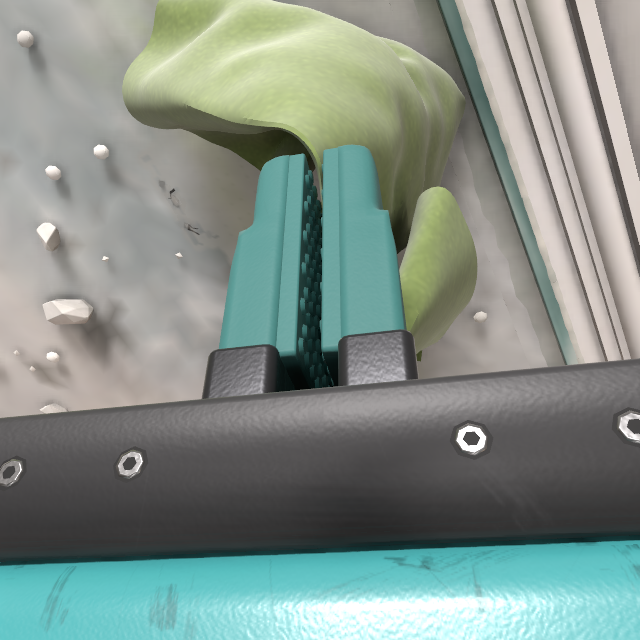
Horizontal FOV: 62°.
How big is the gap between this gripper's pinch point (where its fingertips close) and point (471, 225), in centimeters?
13.8

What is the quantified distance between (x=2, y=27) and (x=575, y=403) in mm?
256

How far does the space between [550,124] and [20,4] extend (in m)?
0.22

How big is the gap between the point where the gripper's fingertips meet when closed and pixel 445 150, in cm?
10.4

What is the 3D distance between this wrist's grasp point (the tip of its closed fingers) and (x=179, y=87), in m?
0.07

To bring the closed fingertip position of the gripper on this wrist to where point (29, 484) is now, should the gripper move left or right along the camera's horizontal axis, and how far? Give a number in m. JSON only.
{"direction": "left", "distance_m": 0.041}

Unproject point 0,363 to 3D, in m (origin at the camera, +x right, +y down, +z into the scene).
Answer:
(-0.169, 0.023, 0.280)

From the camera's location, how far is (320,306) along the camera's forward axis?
10.7 centimetres

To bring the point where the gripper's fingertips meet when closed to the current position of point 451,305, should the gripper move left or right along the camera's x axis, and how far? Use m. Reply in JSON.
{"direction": "right", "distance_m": 0.037}

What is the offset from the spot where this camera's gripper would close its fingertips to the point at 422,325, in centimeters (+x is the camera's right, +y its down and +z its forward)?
(2.5, 2.7, 1.1)

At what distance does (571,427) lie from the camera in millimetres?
60

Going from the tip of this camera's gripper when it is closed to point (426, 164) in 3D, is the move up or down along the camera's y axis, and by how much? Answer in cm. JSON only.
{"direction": "up", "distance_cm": 3.2}

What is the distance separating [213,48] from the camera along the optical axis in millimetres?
167

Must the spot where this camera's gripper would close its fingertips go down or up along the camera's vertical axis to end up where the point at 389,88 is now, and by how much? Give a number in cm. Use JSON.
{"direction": "up", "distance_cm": 4.1}

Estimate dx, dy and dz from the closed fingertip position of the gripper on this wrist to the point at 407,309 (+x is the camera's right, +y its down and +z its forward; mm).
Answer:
(20, 23, 9)

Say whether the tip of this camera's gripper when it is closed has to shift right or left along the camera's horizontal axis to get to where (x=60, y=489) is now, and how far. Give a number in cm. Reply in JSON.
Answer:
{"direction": "left", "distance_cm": 3.6}

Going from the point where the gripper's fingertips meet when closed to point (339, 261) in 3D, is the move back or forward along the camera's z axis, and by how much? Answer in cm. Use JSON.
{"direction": "back", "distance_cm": 3.6}

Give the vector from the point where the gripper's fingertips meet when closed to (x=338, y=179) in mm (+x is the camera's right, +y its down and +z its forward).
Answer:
(1, -2, -23)

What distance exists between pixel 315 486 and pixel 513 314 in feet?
0.74

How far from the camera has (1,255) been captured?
256mm
